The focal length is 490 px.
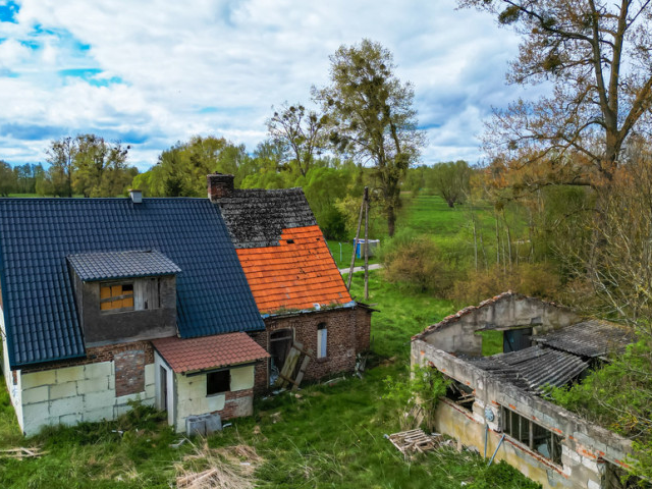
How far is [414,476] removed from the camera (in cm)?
1081

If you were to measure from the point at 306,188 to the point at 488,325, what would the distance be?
3128 centimetres

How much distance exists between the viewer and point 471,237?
29.7 metres

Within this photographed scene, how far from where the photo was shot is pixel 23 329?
1274cm

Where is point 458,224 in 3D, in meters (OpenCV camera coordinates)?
(9.07, -1.35, 33.33)

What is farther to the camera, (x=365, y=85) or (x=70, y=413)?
(x=365, y=85)

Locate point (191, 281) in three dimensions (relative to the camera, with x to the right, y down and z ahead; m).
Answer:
(-4.29, 1.18, 15.78)

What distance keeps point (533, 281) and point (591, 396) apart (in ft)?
44.3

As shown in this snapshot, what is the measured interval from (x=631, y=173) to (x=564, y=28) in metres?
8.98

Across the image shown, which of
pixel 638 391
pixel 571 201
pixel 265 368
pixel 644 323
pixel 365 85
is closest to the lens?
pixel 638 391

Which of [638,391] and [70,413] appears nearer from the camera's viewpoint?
[638,391]

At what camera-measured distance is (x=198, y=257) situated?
16572 mm

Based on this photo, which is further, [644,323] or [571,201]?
[571,201]

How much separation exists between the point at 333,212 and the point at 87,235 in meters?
31.0

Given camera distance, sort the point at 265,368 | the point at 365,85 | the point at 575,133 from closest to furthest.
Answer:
the point at 265,368
the point at 575,133
the point at 365,85

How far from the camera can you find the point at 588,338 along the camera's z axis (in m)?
14.9

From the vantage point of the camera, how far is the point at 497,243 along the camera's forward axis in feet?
85.6

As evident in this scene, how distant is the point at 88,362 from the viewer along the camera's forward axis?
514 inches

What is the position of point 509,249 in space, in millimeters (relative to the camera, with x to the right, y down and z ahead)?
(9368, 234, 24851)

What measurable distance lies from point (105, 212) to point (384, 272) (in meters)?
19.3

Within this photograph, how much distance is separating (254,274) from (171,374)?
4.84 m

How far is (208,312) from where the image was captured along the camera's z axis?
15.1 m

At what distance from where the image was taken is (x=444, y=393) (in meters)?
12.7
